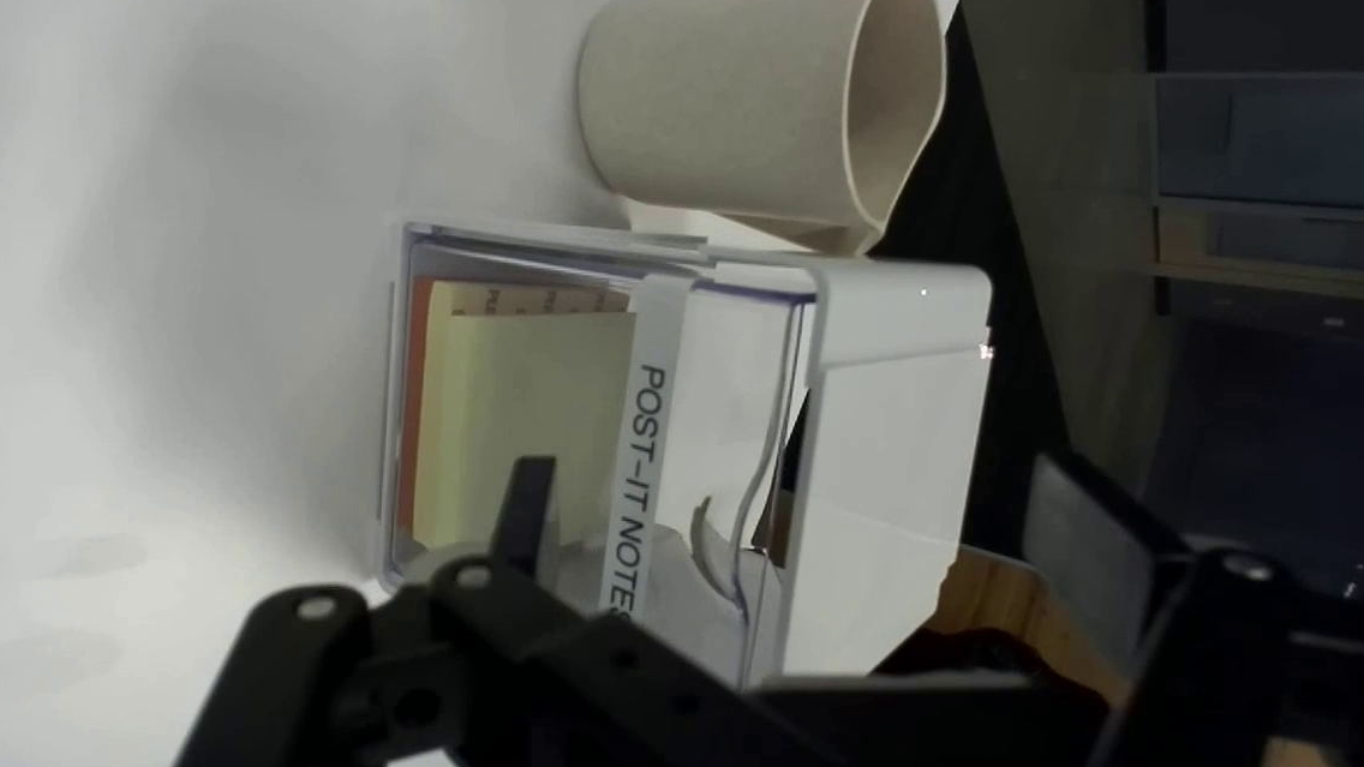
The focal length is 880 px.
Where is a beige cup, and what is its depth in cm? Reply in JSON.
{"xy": [723, 96], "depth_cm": 26.4}
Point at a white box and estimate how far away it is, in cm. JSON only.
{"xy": [893, 455], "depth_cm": 22.1}
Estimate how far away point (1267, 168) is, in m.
4.425
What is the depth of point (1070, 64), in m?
3.451
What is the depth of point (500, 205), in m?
0.287
